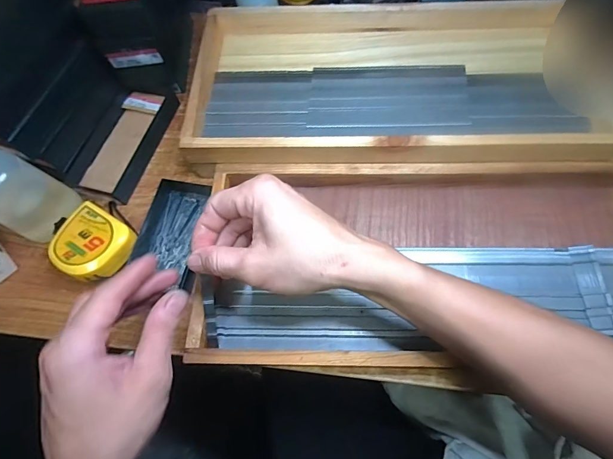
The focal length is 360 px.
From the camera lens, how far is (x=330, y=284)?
238mm

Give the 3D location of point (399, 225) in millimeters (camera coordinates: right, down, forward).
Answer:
(99, -4, 368)

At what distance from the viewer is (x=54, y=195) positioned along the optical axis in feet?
1.308

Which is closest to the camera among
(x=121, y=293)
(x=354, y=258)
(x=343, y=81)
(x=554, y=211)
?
(x=354, y=258)

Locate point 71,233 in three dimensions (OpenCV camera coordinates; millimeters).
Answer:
(-228, 4, 372)

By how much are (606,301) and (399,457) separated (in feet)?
1.171

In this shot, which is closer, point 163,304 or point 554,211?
point 163,304

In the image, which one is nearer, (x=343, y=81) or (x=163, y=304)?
(x=163, y=304)

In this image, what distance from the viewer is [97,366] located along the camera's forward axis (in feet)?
0.751

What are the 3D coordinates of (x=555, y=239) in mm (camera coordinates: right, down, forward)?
(256, 10, 343)

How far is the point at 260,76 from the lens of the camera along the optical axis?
425mm

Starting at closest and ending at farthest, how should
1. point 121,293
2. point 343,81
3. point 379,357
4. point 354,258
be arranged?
1. point 354,258
2. point 121,293
3. point 379,357
4. point 343,81

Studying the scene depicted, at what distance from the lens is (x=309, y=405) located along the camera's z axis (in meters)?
0.524

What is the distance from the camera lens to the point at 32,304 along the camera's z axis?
381 millimetres

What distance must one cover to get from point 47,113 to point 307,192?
0.268 metres

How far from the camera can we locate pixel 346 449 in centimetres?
50.2

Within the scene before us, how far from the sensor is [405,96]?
0.393 m

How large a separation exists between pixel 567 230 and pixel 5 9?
55.8 centimetres

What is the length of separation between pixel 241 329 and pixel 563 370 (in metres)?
0.259

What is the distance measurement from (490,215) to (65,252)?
0.425 meters

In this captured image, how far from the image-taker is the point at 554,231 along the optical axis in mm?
347

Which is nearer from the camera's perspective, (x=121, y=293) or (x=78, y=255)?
(x=121, y=293)

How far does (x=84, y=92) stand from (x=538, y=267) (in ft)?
1.666
